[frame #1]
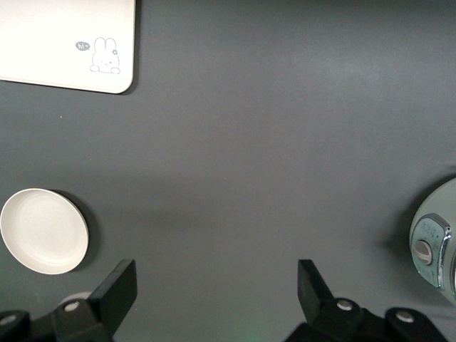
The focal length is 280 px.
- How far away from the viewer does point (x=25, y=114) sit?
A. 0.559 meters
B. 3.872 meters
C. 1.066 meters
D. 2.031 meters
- A
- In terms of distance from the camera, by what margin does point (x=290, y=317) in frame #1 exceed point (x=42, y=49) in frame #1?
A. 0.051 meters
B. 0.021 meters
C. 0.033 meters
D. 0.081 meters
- D
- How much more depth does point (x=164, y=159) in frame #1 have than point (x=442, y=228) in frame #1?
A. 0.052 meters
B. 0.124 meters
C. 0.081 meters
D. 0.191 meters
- B
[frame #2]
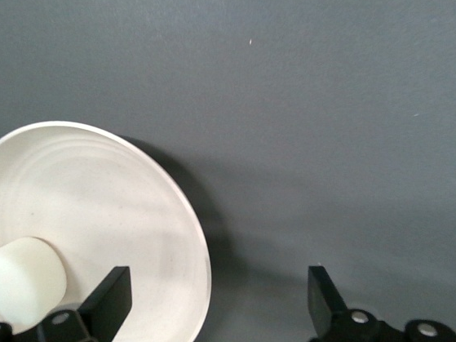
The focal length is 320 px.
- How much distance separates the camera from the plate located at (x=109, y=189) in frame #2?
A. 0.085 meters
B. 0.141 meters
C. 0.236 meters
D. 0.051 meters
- C
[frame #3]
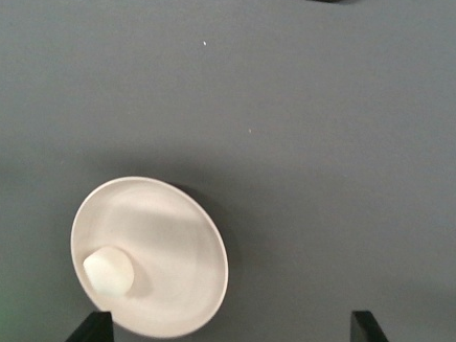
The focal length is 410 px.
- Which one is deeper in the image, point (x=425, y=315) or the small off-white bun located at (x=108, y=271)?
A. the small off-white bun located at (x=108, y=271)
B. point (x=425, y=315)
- A
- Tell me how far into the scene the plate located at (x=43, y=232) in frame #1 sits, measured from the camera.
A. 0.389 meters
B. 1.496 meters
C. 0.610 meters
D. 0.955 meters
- C
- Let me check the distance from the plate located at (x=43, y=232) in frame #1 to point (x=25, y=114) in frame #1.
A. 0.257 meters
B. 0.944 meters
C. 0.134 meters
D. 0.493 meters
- A
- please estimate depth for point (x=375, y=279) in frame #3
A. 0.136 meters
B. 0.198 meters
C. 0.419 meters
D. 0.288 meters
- C
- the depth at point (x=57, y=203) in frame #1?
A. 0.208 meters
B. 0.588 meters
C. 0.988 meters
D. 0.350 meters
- B
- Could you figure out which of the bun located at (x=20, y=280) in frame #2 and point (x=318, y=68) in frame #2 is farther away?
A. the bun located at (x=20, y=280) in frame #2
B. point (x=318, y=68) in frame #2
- A
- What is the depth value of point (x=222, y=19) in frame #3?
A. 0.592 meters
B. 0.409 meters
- B
